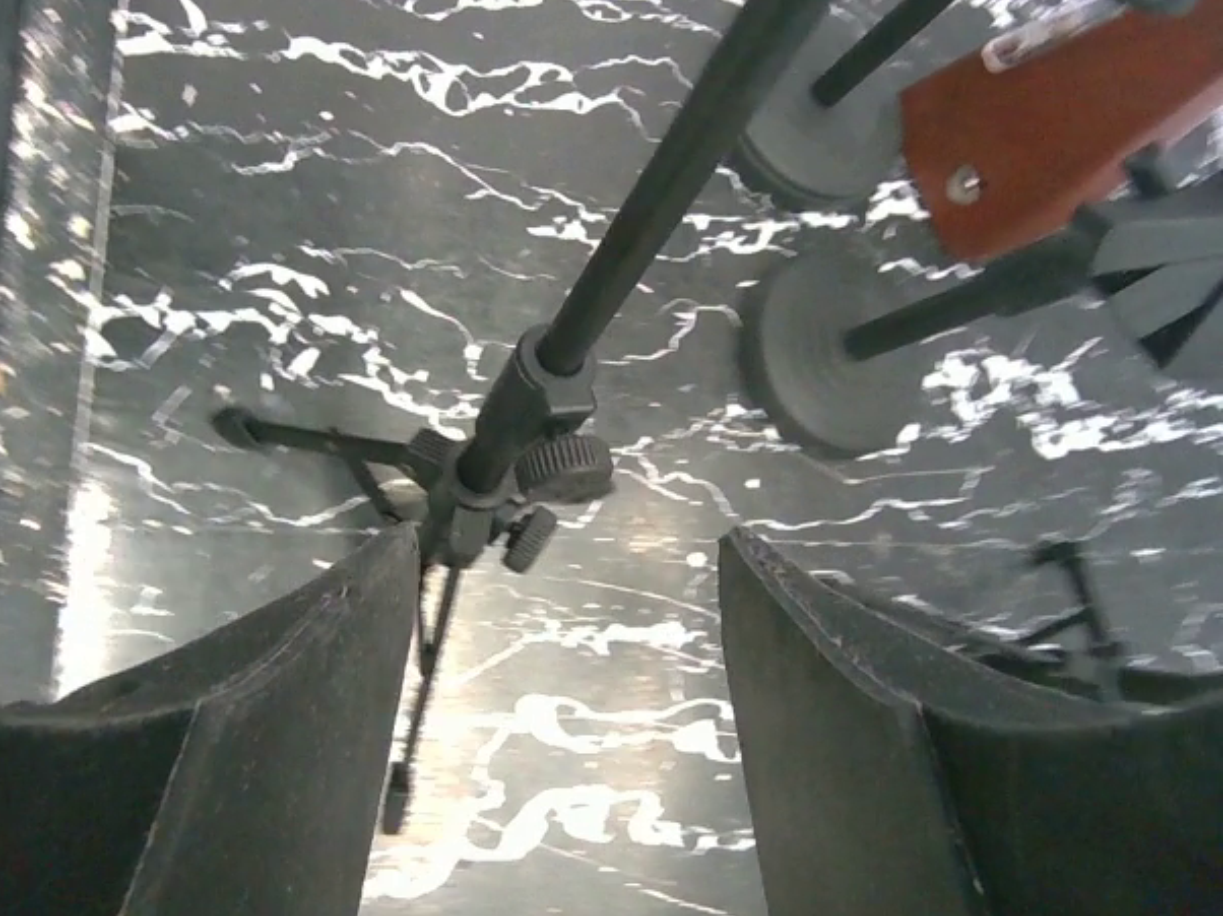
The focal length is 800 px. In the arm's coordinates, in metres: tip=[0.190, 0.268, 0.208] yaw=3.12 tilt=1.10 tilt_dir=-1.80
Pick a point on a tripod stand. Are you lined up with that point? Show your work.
Tripod stand: at (525, 458)
Where the gripper would land if lowered straight down: (453, 565)
Error right in the image ≈ 0.003 m
Error up in the image ≈ 0.022 m
Image right, in the arm's axes = (cos(yaw), sin(yaw)) = (cos(3.12), sin(3.12)) = (-1.000, 0.022)
Image up, in the arm's axes = (-sin(yaw), cos(yaw)) = (-0.022, -1.000)
Move = error right × image right + error up × image up = 0.003 × (-1.000, 0.022) + 0.022 × (-0.022, -1.000) = (-0.003, -0.022) m
Target = tip + move = (0.190, 0.268) + (-0.003, -0.022) = (0.187, 0.246) m
Length of the move = √((-0.003)² + (-0.022)²) = 0.022 m
Lined up (within 0.02 m)? 0.022 ≥ 0.02, so no
